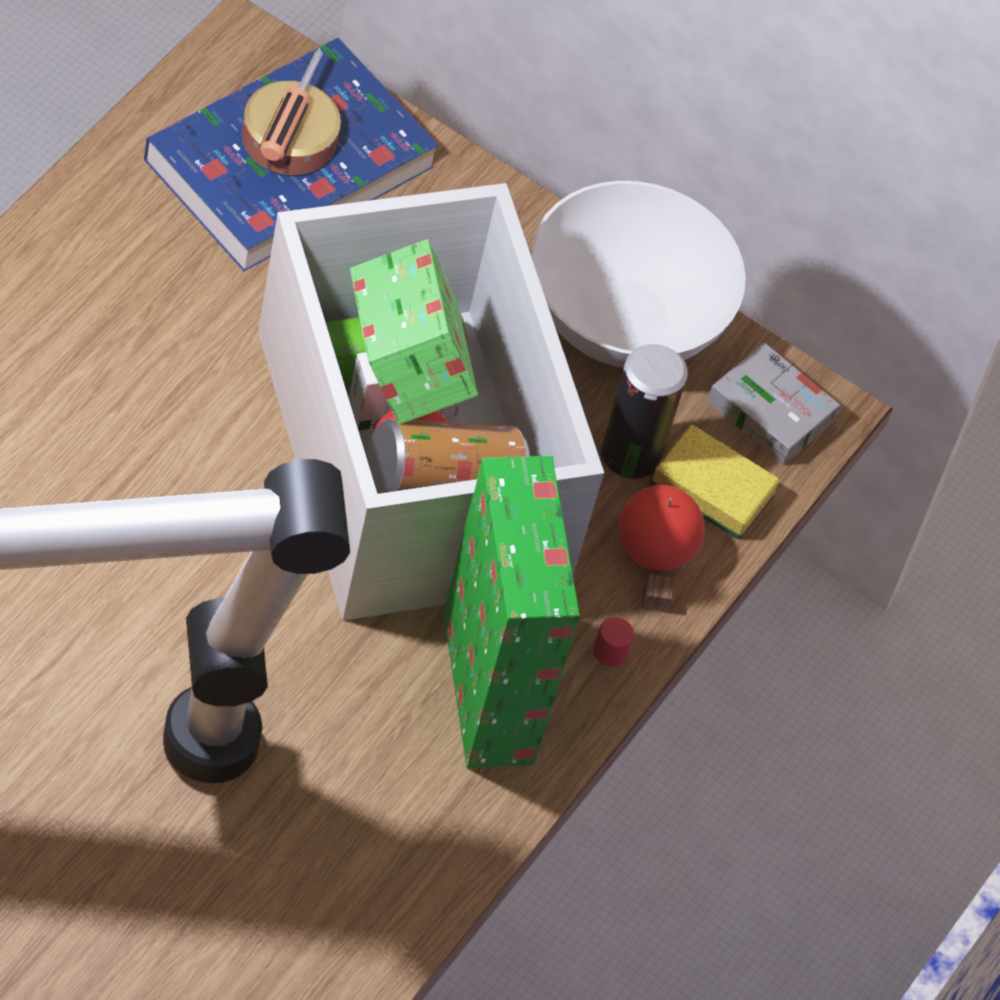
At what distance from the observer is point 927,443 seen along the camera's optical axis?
410.7 centimetres

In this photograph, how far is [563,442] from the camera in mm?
3457

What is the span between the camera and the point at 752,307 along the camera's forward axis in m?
4.124

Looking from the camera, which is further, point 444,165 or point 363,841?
point 444,165

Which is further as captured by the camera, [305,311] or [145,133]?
[145,133]

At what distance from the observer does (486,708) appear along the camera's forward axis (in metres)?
3.345

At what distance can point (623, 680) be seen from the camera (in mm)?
3493

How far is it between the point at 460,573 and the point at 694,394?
1.162 ft

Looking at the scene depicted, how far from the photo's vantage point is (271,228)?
366.1 centimetres

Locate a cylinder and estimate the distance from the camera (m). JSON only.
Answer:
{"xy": [613, 641], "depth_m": 3.473}

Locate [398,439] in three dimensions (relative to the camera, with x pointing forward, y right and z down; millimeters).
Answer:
(3424, -83, -49)

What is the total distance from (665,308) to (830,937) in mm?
740

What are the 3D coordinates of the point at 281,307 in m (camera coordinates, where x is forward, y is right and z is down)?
(3.535, -0.184, -0.162)

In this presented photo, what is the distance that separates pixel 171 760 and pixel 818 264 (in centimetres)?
96.4

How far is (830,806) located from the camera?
4.192 m

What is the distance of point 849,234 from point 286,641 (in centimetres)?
80.0

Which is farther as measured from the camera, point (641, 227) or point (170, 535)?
point (641, 227)

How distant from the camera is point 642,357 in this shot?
351.4 centimetres
